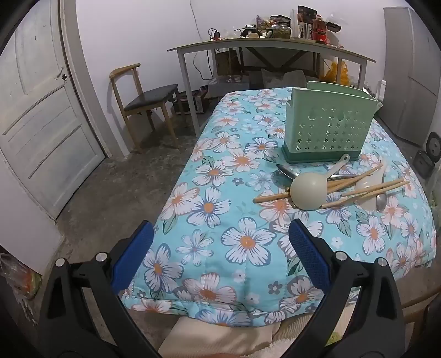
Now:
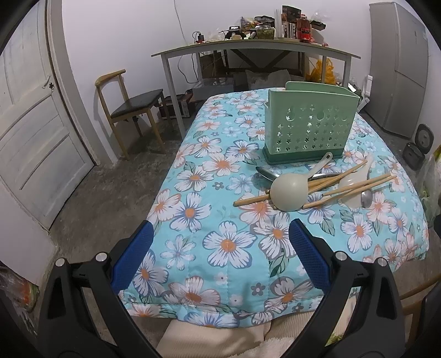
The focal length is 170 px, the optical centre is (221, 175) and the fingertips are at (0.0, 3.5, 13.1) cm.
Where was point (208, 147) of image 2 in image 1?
[227, 142]
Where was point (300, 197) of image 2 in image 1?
[320, 196]
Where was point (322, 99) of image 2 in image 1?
[343, 100]
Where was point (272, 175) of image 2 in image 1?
[292, 174]
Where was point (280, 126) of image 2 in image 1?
[302, 125]
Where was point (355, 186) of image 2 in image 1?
[370, 189]
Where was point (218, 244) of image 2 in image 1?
[238, 240]
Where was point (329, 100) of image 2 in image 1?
[349, 102]
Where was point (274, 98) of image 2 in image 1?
[297, 96]
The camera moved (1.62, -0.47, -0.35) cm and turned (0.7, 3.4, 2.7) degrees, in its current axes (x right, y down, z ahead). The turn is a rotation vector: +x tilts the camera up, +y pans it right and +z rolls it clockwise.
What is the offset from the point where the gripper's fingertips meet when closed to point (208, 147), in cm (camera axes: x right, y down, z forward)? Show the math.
Match in image 1: (227, 142)
Lens distortion: small
Without the rotation = (227, 142) rotated by (-0.7, -3.4, -2.7) degrees = (215, 144)
Disparity in x = 215 − 208 = 7 px, too small to triangulate
Estimated depth ≈ 35.6 cm
Right of the camera = (x − centre x) × depth ÷ focal length = (208 − 221) × 35.6 ÷ 170 = -2.7 cm
Down from the camera = (y − centre y) × depth ÷ focal length = (147 − 175) × 35.6 ÷ 170 = -5.9 cm
Offset = (right, down, depth) − fingertips = (-2.7, -5.9, 35.6) − (0.0, 3.5, 13.1) = (-2.7, -9.4, 22.5) cm
Between the fingers? no
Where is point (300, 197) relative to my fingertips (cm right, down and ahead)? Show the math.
Match in image 1: (320, 196)
Lens distortion: too large to triangulate
Estimated depth ≈ 22.6 cm
Right of the camera ≈ 11.5 cm
Down from the camera ≈ 3.2 cm
Offset = (right, down, depth) − fingertips = (11.5, 3.2, 22.6) − (0.0, 3.5, 13.1) = (11.5, -0.3, 9.5) cm
Between the fingers? no
